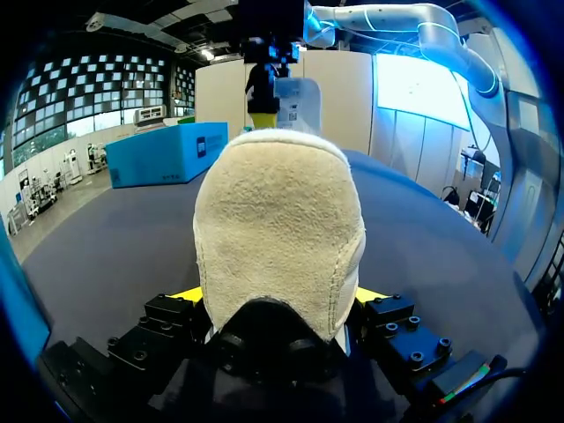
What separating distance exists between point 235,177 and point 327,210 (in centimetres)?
3.5

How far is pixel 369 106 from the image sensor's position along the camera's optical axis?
1.673 meters

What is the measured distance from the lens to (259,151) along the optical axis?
6.3 cm

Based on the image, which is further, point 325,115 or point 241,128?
point 241,128

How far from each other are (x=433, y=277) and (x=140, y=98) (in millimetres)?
6894

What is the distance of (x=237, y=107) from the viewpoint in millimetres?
2176

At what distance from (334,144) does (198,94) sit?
6.777 ft

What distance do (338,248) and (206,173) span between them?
48.6cm

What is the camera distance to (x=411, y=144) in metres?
1.789

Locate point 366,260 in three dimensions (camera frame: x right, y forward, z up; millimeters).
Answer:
(90, 177, -47)

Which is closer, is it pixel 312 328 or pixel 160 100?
pixel 312 328

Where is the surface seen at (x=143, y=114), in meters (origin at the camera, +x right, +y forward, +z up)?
(-2.620, 2.434, 1.946)

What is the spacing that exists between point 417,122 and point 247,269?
2608 millimetres

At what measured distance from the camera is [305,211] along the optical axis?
6.5 centimetres

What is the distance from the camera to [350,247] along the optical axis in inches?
2.71

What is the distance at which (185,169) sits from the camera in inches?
15.10

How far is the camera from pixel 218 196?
0.220 ft

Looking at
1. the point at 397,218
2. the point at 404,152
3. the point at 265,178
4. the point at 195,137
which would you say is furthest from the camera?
the point at 404,152

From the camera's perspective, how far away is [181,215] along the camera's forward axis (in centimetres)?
25.8

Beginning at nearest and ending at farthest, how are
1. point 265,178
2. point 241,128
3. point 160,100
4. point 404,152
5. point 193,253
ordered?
point 265,178 → point 193,253 → point 404,152 → point 241,128 → point 160,100

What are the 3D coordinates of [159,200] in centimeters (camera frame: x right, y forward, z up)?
(-23.5, 30.9, 3.0)

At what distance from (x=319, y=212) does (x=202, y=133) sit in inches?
19.52

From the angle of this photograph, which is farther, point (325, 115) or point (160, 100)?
point (160, 100)
